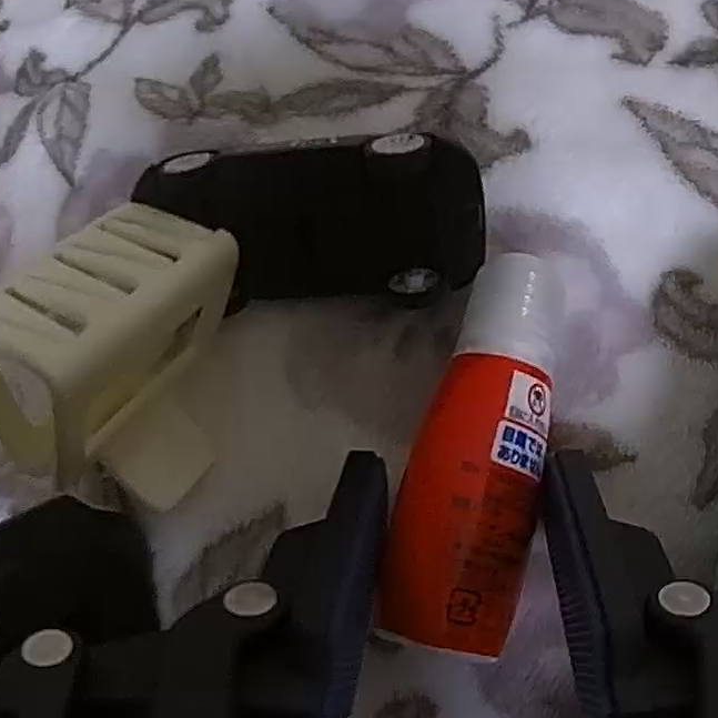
the on-screen vertical direction for getting the red glue bottle to the black toy car is up
In the image, the black toy car is, relative to the red glue bottle, on the left.
